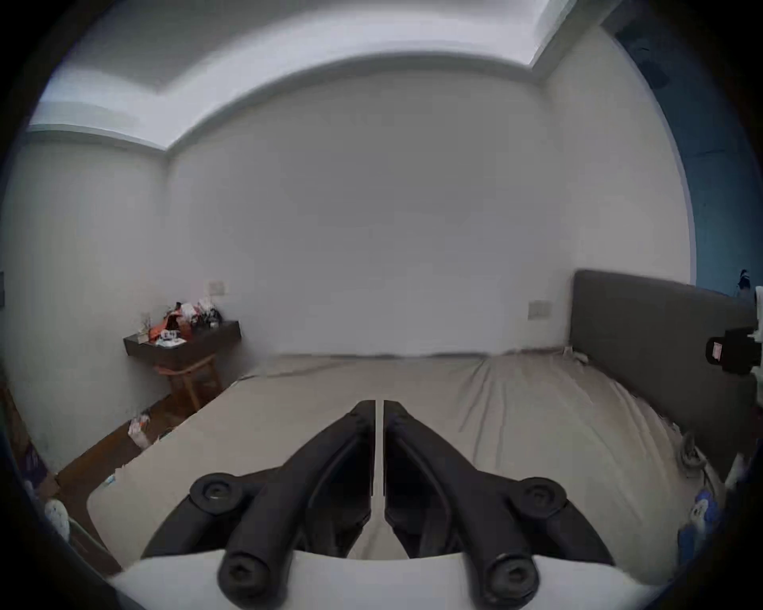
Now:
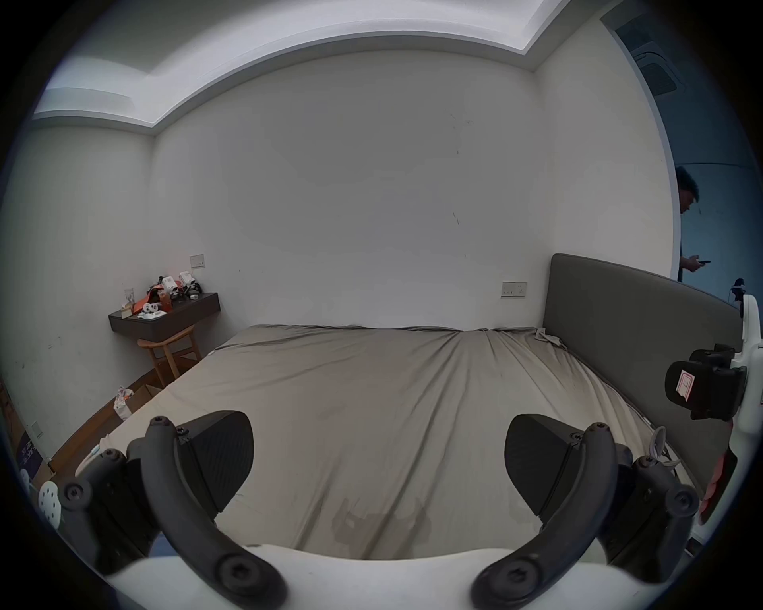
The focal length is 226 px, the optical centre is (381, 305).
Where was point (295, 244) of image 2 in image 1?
[320, 272]
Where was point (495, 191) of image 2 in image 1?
[516, 213]
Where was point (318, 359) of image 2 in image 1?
[350, 390]
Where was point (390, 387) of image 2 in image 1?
[430, 416]
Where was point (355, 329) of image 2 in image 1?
[384, 358]
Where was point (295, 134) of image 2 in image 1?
[316, 160]
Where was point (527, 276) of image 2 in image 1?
[550, 294]
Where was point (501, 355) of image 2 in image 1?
[533, 376]
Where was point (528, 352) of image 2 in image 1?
[558, 370]
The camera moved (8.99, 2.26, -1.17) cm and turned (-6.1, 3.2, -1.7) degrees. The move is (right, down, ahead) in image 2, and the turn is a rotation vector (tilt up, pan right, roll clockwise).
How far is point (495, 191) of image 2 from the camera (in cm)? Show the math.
In image 1: (516, 213)
Lens distortion: too large to triangulate
Depth ≈ 107.1 cm
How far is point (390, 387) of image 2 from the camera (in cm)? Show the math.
In image 1: (430, 416)
Lens distortion: too large to triangulate
Depth ≈ 80.5 cm
